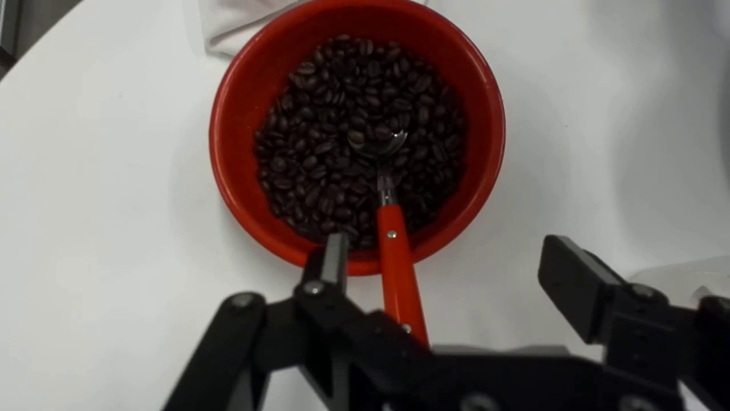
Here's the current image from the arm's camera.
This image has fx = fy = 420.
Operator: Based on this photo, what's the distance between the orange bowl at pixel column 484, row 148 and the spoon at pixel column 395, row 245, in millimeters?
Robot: ~79 mm
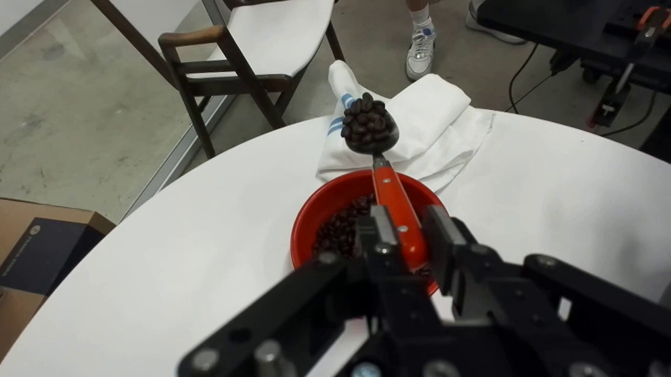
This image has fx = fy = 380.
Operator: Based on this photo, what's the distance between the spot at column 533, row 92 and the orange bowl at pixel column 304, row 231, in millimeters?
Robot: ~1334 mm
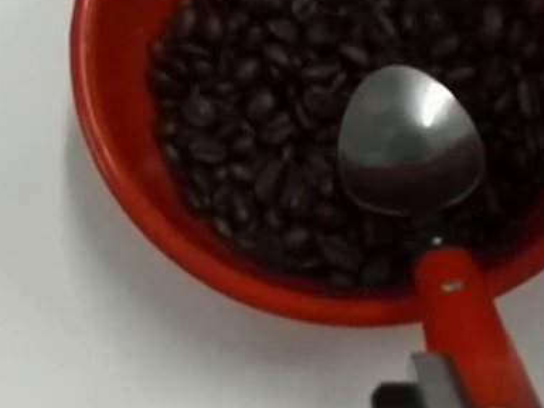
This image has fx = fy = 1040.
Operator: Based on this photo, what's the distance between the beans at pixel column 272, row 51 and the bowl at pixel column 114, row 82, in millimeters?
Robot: ~47 mm
